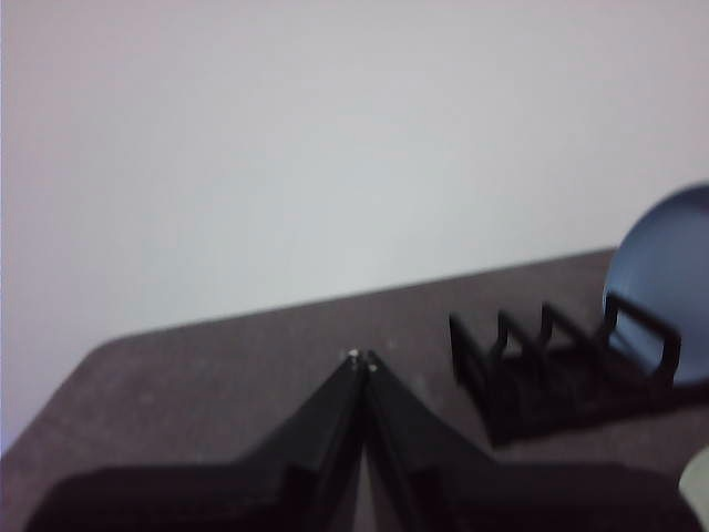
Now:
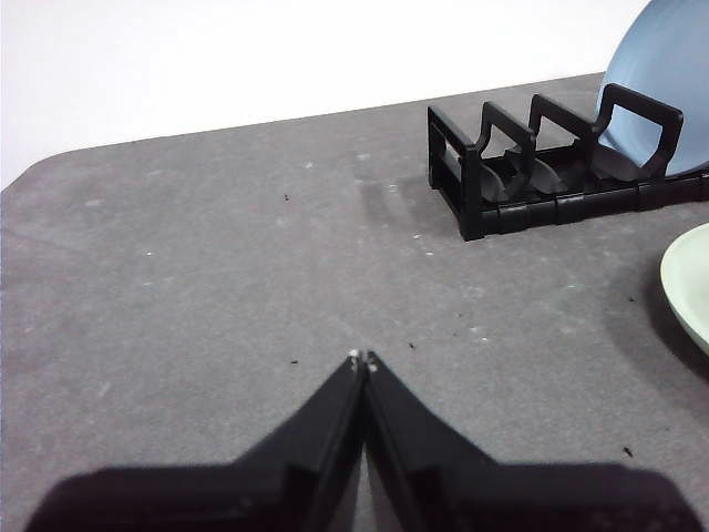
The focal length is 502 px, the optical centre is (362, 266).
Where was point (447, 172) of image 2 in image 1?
[470, 377]
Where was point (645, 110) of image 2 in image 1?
[646, 322]
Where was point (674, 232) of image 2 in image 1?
[688, 444]
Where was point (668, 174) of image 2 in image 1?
[675, 384]
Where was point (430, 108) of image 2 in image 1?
[451, 316]
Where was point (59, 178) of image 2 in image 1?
[115, 369]
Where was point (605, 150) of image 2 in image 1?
[614, 353]
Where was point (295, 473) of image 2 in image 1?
on the gripper
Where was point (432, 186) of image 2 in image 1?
[458, 383]
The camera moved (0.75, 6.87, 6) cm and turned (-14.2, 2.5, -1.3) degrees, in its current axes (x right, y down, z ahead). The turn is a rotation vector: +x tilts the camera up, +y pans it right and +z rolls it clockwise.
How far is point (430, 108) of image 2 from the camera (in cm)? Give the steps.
In image 1: (451, 316)
Lens distortion: small
Corrected for the turn = (451, 316) rotated by (14.2, -2.5, 1.3) degrees = (429, 193)
Parallax in y = 193 - 108 = 85 px
Pixels from centre = 193 - 266 = -73 px
Depth = (focal length * move down - pixels from centre * move ahead) / parallax = (502 * 6.87 - (-73) * 6) / 85 = (3448.74 - (-438)) / 85 = 3886.74 / 85 = 45.7 cm
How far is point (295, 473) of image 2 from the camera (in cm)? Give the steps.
In image 1: it moves with the camera, so can't triangulate
Estimated depth ≈ 5.9 cm
